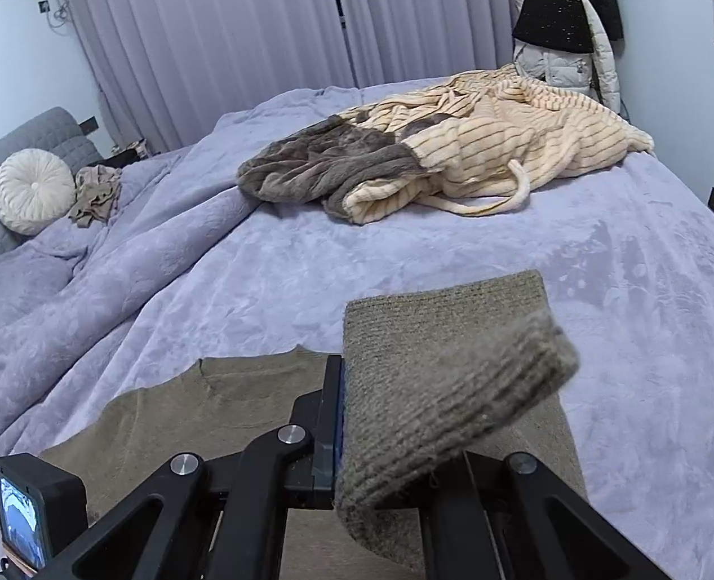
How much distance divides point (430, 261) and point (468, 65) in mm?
1490

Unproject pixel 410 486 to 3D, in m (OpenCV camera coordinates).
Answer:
(0.012, 0.042, 0.065)

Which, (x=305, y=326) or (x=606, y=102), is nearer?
(x=305, y=326)

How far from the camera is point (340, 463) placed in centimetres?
7.2

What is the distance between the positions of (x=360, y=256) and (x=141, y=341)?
363 millimetres

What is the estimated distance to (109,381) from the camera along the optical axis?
1.340 feet

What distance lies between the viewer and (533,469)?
63mm

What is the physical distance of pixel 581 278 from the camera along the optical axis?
36.3 centimetres

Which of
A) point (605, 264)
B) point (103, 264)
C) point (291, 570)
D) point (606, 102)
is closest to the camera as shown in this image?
point (291, 570)

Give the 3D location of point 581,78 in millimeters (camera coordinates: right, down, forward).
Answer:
(1048, -959, 1124)

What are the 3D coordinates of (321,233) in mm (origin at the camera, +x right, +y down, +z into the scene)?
(-56, -90, 546)

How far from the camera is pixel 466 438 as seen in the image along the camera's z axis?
0.202 feet

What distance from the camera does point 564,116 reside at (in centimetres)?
53.8

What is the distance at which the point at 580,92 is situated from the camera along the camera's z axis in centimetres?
116.1

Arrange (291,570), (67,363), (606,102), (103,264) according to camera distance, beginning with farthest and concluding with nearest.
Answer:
(606,102)
(103,264)
(67,363)
(291,570)

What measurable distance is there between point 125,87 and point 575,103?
85.10 inches

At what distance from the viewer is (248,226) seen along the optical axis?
0.63 metres

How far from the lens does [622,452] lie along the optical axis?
0.22 m

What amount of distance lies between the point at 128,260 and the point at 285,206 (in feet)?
1.03

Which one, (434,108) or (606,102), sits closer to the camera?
(434,108)

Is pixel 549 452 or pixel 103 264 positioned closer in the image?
pixel 549 452

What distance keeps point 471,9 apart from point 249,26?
1.06 m

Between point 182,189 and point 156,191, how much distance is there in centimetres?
12.0
